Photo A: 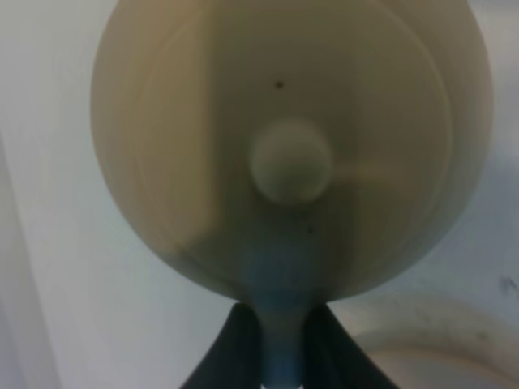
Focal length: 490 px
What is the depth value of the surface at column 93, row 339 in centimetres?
32.9 centimeters
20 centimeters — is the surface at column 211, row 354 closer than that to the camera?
Yes
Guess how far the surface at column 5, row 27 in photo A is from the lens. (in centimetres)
27.1 centimeters
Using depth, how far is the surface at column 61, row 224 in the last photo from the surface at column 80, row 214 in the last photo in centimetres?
2.2 centimeters
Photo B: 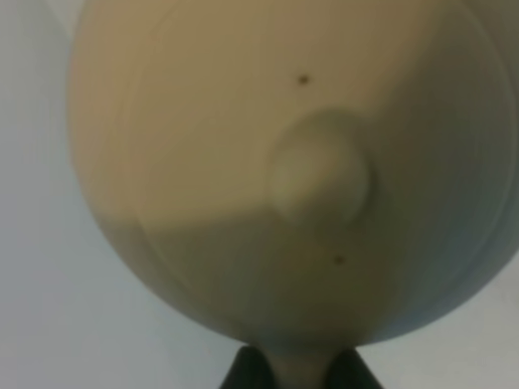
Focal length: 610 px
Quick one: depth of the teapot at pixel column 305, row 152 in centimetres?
9.4 centimeters
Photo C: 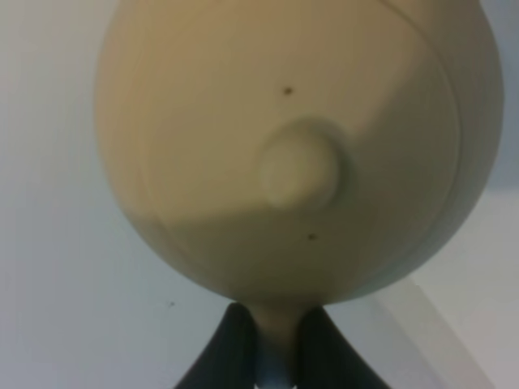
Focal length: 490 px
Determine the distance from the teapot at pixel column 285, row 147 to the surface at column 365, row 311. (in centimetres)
20.1 centimeters
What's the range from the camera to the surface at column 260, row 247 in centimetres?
10.0 centimeters
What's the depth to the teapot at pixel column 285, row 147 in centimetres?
9.1 centimeters
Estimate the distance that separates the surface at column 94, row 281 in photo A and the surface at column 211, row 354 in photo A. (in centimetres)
23.4 centimeters
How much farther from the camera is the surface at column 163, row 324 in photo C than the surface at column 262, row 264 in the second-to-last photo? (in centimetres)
14.7 centimeters
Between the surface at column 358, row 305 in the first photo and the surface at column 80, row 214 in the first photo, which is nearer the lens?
The surface at column 358, row 305 in the first photo
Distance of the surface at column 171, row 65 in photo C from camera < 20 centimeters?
Yes
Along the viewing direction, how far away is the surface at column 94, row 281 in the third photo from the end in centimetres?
30.8 centimeters
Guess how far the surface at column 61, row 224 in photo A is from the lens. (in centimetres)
30.5 centimeters
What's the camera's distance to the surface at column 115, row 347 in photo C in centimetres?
24.9 centimeters
